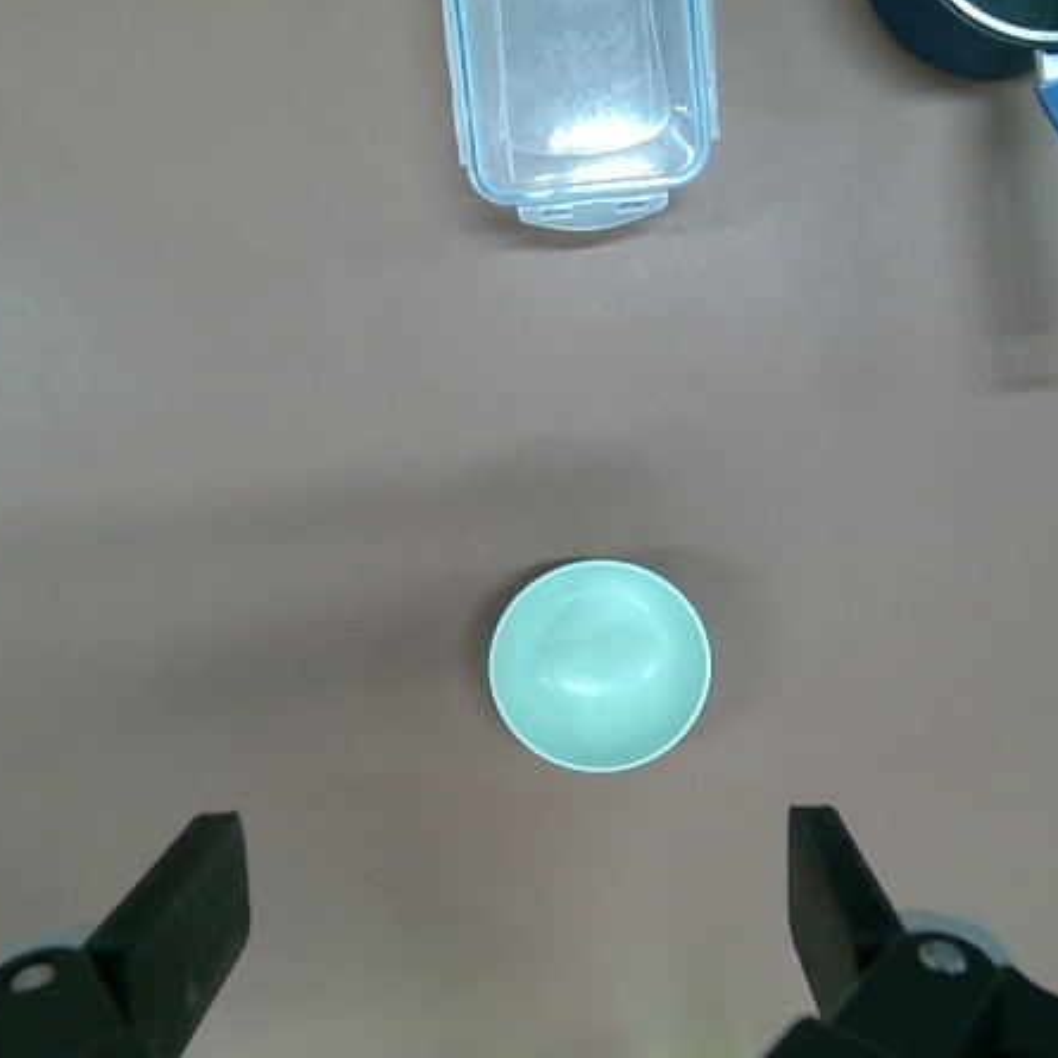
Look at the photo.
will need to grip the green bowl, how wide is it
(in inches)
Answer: 5.4
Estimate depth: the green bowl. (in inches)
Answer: 23.7
